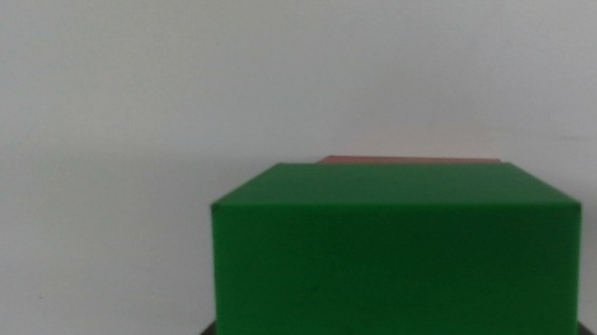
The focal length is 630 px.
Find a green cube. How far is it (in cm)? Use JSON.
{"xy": [395, 303], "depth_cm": 9.1}
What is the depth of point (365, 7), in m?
0.179
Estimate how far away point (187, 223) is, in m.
0.195
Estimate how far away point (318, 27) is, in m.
0.181
